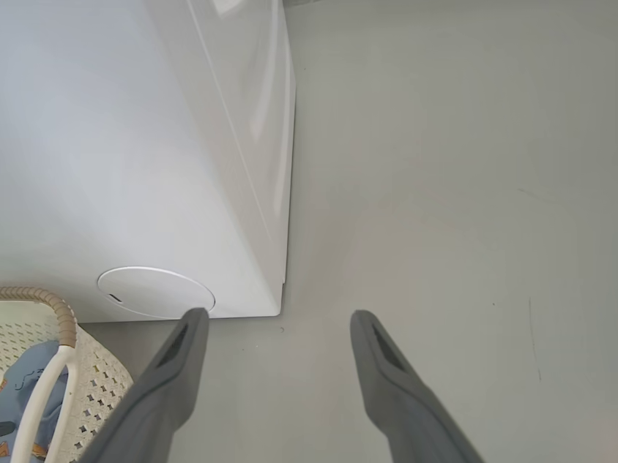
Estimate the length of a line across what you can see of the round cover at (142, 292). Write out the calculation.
True size ≈ 10.2 cm
Endpoints: (98, 288), (214, 300)
Size in pixels = √((214 − 98)² + (300 − 288)²) = 117 px
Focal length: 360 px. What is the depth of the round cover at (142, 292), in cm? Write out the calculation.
Depth = focal length × true size / size in pixels = 360 × 10.2 / 117 = 31.4 cm
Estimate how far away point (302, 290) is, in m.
0.371
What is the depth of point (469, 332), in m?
0.311
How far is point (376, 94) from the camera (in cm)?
49.5
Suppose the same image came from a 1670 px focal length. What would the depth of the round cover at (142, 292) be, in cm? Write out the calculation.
Depth = focal length × true size / size in pixels = 1670 × 10.2 / 117 = 145.6 cm
